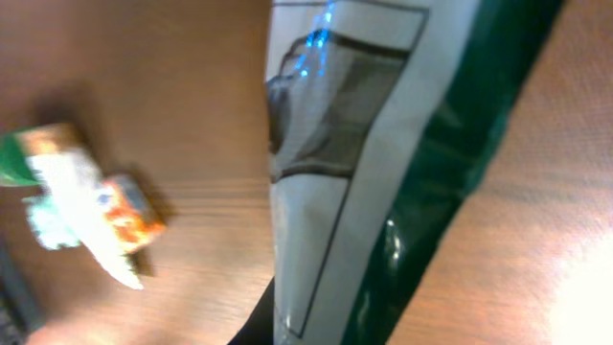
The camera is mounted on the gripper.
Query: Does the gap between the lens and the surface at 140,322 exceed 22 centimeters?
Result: Yes.
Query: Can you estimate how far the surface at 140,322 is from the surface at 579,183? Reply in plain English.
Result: roughly 53.4 centimeters
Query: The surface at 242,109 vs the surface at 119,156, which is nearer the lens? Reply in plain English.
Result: The surface at 242,109 is in front.
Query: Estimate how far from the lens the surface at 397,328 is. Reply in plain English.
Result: It's roughly 24.6 centimeters from the lens.
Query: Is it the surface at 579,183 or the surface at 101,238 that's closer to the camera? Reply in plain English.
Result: The surface at 579,183 is closer.
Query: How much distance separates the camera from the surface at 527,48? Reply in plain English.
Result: The surface at 527,48 sits about 15.7 centimeters away.
